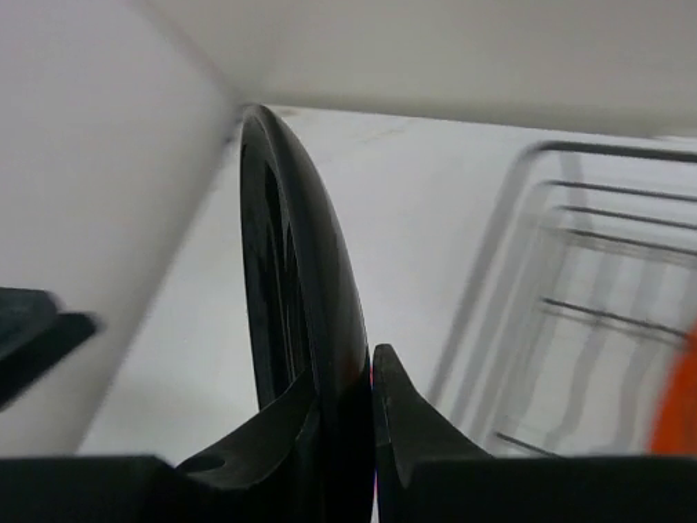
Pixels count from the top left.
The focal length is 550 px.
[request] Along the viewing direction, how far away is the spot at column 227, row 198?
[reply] 26.1 in
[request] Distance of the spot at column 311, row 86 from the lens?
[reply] 24.3 in
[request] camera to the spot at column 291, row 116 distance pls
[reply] 26.2 in
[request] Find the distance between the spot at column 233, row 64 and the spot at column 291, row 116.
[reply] 3.4 in
